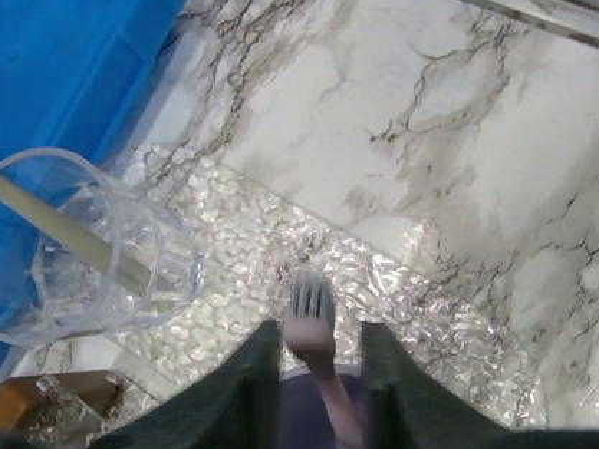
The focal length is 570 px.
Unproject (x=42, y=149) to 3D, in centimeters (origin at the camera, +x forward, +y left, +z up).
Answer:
(25.5, 11.0, 3.2)

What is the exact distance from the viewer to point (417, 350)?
0.277 meters

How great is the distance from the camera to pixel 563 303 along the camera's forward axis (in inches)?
10.26

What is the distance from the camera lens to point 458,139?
0.291 metres

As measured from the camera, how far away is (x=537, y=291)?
0.265 meters

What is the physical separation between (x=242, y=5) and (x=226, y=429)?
310mm

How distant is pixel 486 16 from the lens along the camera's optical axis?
0.980 ft

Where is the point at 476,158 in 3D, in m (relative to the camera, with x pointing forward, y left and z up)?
(0.286, -0.091, 0.034)

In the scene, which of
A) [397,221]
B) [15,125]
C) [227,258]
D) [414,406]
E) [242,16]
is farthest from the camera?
[15,125]

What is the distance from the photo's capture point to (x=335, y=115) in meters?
0.314

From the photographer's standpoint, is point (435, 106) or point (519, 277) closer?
point (519, 277)

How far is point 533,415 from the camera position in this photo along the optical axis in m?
0.255

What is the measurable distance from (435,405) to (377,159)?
0.226 meters

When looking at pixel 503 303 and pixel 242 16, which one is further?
pixel 242 16

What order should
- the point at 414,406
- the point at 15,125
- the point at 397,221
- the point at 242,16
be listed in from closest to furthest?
1. the point at 414,406
2. the point at 397,221
3. the point at 242,16
4. the point at 15,125

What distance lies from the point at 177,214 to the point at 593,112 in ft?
0.748

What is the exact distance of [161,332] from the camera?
0.323m

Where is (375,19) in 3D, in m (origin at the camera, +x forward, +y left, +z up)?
(0.318, -0.043, 0.113)

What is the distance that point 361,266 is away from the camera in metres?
0.294

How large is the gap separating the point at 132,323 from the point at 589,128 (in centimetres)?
25.5

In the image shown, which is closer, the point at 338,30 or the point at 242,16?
the point at 338,30

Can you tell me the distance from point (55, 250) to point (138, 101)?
0.350 feet

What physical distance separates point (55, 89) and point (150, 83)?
64 millimetres
